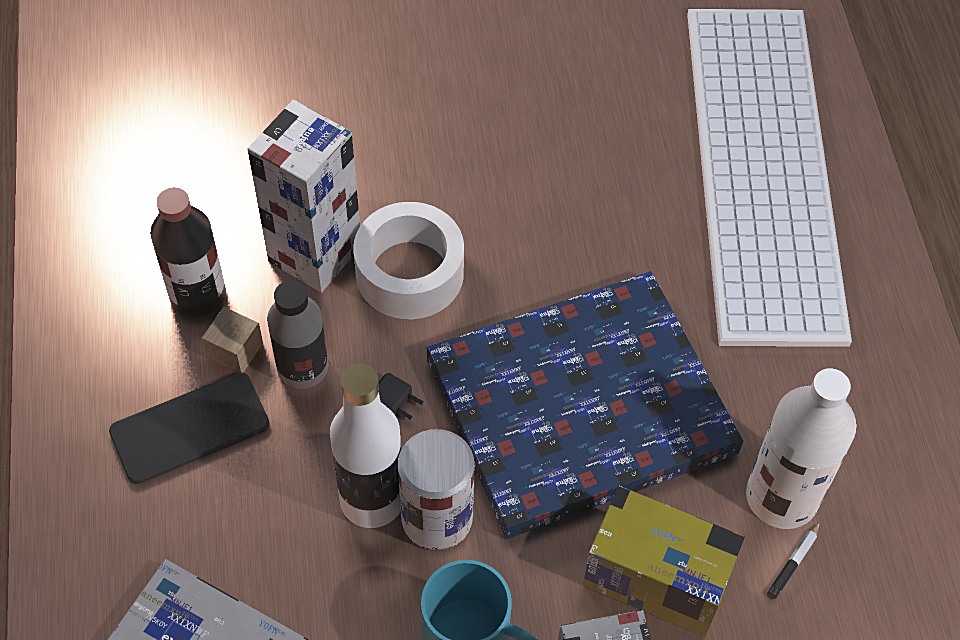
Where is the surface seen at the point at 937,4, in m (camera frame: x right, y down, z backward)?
(0.782, -0.539, -2.624)

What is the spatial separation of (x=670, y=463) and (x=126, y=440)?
0.512m

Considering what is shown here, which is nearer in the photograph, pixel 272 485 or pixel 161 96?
pixel 272 485

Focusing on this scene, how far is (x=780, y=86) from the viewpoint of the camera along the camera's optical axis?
1673mm

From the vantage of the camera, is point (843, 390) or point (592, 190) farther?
point (592, 190)

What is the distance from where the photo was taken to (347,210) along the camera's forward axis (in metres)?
1.499

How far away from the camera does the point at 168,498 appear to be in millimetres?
1430

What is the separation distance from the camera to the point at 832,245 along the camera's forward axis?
1.571 meters

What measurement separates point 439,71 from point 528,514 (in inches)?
21.67

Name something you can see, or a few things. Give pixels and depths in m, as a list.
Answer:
- phone [188, 427]: 1.459 m
- bottle [187, 255]: 1.439 m

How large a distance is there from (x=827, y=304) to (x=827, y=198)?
13.3 cm

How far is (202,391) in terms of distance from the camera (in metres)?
1.479

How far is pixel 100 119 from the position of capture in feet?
5.435

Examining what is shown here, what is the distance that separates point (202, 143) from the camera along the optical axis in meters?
1.642

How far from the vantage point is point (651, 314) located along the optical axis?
1508 millimetres

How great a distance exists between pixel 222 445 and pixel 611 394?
0.372 meters

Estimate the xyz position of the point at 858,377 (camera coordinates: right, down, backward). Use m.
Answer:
(0.372, 0.056, -1.508)

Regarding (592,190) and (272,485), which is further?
(592,190)
